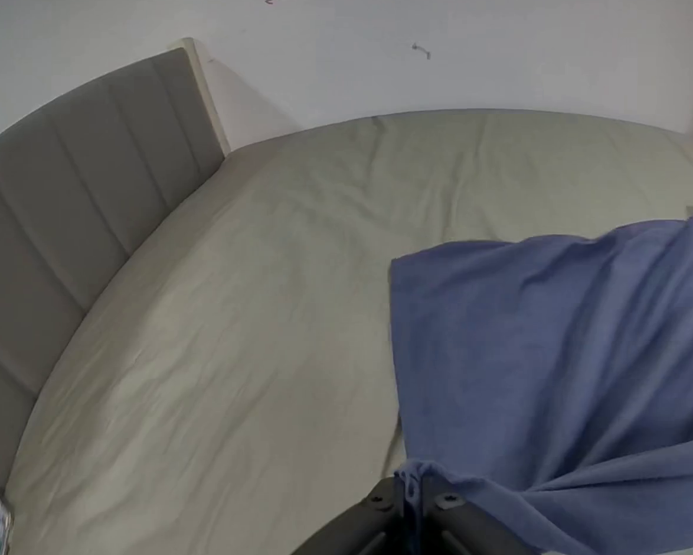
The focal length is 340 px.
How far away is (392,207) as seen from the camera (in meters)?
0.420

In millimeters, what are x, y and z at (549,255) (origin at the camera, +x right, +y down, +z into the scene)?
(183, -27, 271)

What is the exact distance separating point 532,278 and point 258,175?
57.1 centimetres

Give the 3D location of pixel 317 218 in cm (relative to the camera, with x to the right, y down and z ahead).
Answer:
(-4.0, -7.8, 44.5)

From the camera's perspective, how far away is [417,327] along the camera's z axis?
10.03 inches

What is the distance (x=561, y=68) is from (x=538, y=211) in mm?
628

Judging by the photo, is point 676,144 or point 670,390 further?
point 676,144

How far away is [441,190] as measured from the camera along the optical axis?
16.90 inches

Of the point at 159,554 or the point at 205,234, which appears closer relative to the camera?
the point at 159,554

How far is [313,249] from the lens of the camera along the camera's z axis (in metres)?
0.388

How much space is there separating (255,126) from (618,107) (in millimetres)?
1002

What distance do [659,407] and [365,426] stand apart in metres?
0.211

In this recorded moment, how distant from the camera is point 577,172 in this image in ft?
1.373

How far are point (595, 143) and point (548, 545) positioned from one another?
683 mm

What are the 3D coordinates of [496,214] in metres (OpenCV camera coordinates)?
(0.170, -0.079, 0.363)

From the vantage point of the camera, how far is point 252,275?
38.1cm

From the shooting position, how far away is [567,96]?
68.0 cm

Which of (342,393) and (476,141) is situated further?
(476,141)

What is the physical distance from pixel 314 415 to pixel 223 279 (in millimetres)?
232

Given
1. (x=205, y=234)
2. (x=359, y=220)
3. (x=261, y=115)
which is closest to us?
(x=359, y=220)

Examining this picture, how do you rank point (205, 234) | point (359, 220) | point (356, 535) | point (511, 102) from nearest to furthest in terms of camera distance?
point (356, 535)
point (359, 220)
point (205, 234)
point (511, 102)

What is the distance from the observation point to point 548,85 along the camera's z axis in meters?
0.681

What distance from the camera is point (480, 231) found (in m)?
0.342
